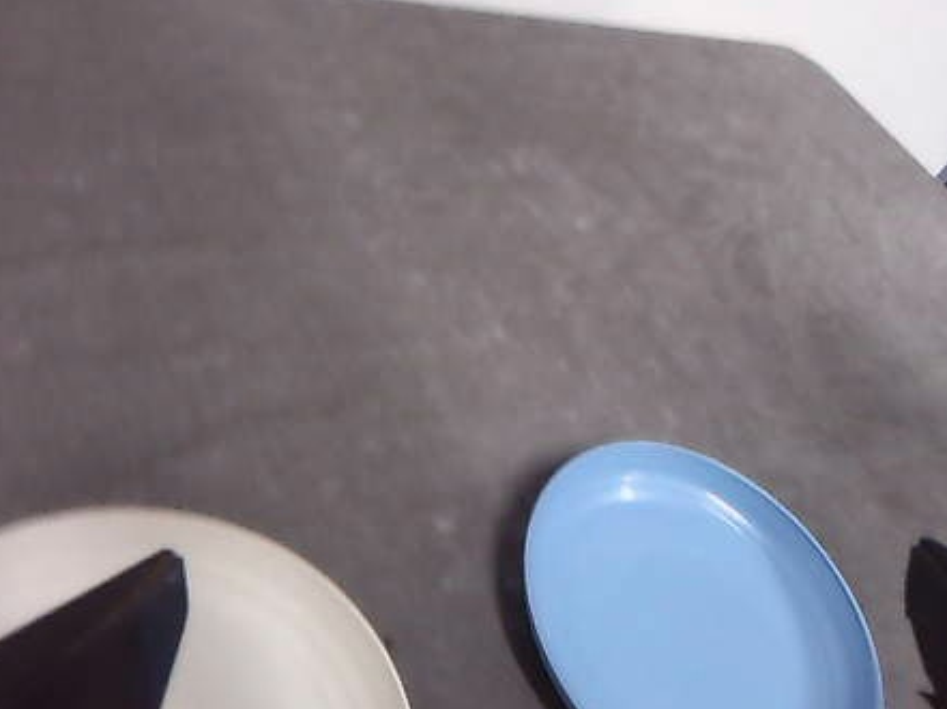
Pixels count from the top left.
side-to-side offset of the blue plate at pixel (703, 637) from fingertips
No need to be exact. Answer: Right 8 cm.
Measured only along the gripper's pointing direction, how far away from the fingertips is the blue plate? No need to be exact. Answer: 30 cm.
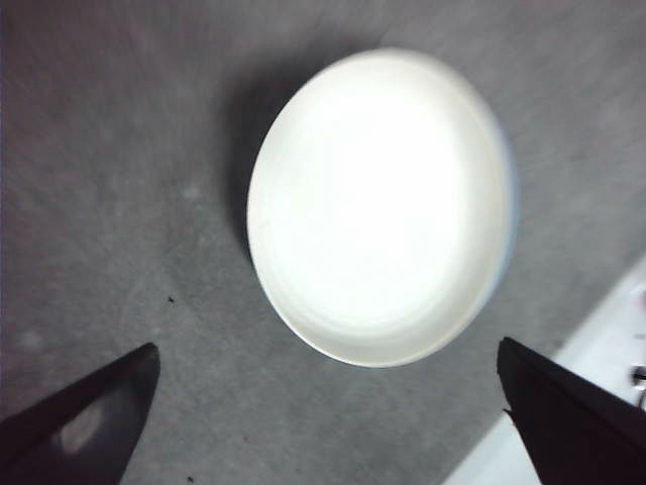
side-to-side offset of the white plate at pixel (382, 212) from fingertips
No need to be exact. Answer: Right 4 cm.
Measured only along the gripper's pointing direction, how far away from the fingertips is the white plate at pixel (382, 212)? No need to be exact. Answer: 22 cm.
